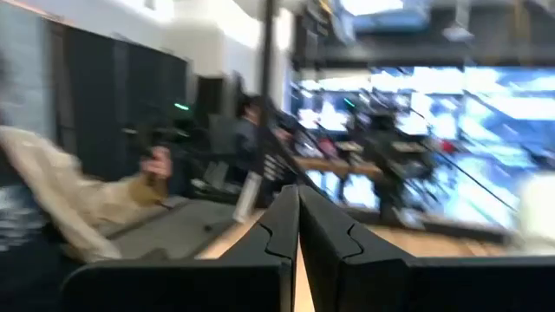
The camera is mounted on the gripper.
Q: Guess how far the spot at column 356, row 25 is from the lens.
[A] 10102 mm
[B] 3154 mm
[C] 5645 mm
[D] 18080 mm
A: [B] 3154 mm
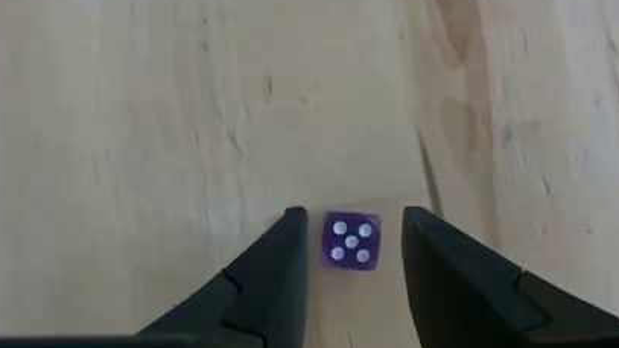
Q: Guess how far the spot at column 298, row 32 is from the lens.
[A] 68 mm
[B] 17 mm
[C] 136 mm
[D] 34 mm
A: [C] 136 mm
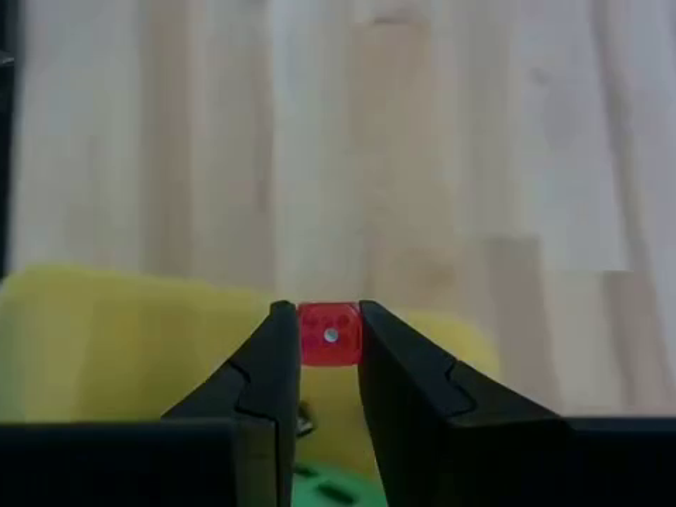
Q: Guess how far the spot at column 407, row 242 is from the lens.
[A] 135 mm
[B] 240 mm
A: [B] 240 mm
